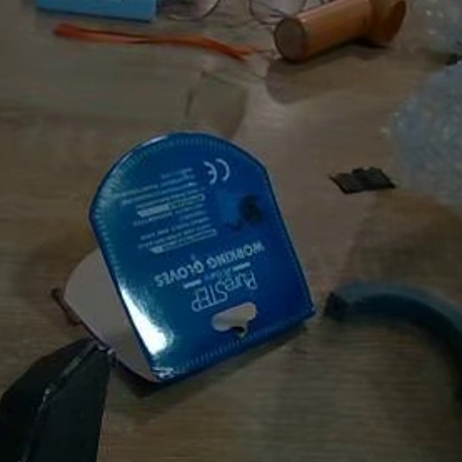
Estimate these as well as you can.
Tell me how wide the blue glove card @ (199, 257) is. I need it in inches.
3.4 inches.
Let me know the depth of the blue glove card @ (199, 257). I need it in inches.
9.2 inches.
